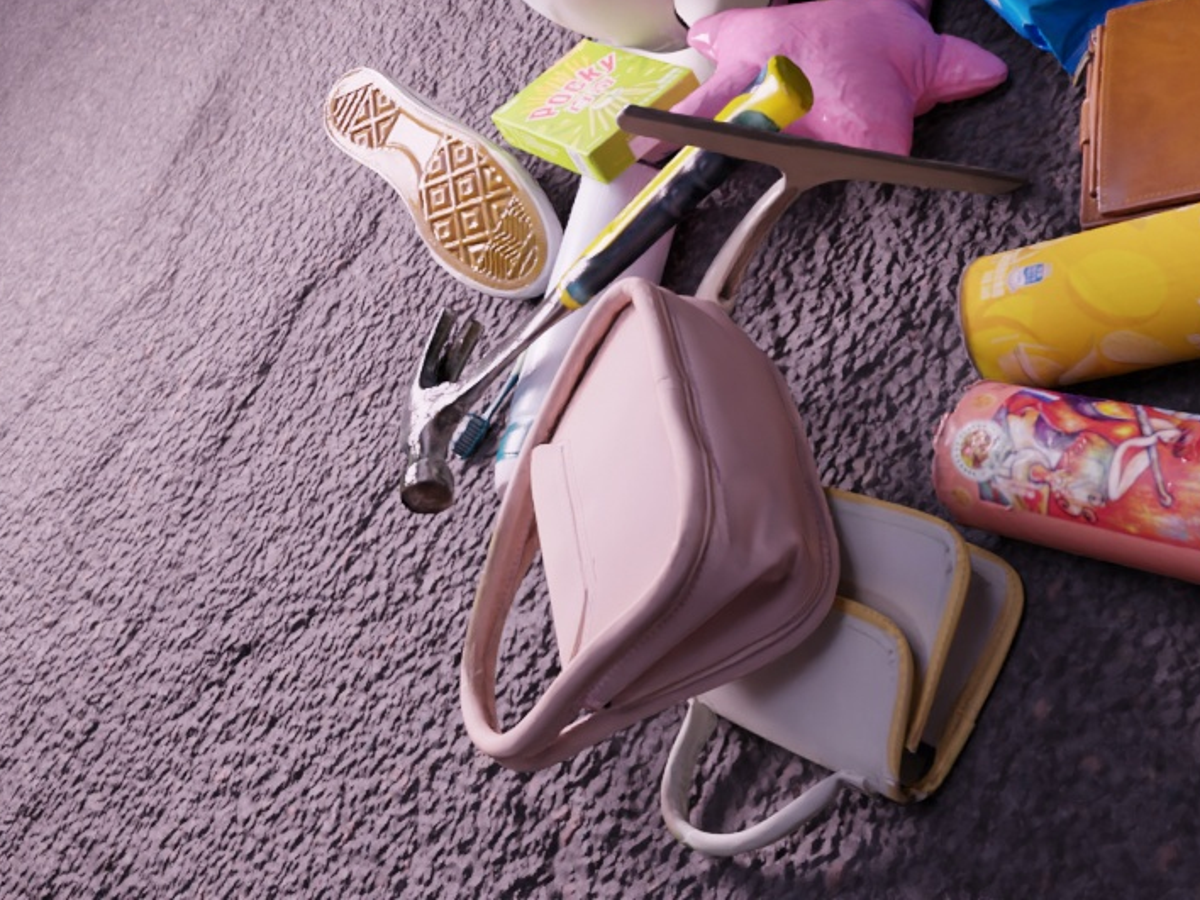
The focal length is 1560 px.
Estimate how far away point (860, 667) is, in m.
0.68
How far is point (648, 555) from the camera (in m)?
0.70
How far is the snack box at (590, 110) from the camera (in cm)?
98.1
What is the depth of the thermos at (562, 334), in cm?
92.7
